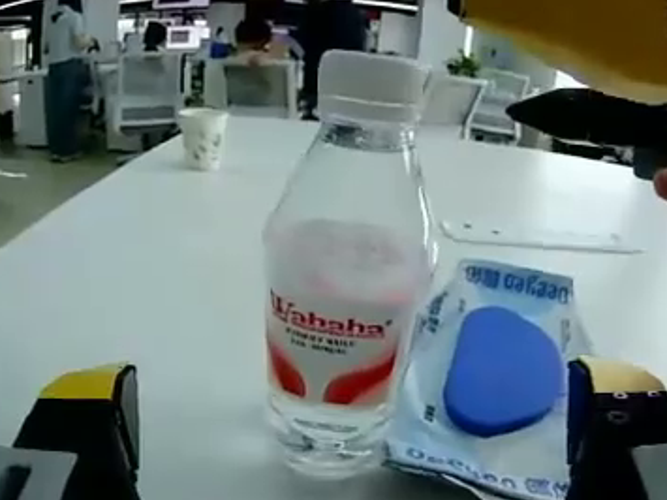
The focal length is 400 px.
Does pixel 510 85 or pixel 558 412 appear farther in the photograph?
pixel 510 85

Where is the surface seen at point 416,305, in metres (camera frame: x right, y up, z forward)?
(0.025, -0.017, 0.120)

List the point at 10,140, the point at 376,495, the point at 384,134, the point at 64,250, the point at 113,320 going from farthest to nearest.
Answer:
the point at 10,140
the point at 64,250
the point at 113,320
the point at 376,495
the point at 384,134

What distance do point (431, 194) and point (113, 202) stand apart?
1.361ft

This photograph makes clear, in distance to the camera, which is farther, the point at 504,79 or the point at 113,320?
the point at 504,79

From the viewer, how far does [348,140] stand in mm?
106

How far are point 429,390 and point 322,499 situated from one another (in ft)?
0.30

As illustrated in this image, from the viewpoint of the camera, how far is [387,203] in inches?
4.31

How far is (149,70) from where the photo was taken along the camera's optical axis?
7.459 feet

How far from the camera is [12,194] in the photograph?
205.2 cm

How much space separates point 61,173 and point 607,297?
10.721 ft

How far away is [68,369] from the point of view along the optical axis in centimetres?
19.7

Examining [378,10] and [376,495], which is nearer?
[376,495]

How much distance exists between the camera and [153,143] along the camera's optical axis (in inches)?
100.41

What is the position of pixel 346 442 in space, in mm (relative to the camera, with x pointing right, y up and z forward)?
(5, -79, 149)

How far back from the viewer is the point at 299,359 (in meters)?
0.13

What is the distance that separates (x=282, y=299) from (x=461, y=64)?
144.61 inches

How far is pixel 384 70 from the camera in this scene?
95 mm

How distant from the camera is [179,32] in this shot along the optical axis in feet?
9.06

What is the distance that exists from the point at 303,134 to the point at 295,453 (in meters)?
0.73

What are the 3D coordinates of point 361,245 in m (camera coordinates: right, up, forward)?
(0.008, 0.001, 0.110)

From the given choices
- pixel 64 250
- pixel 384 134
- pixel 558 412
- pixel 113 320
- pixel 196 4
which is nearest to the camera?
pixel 384 134

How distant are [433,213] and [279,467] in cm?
37.1
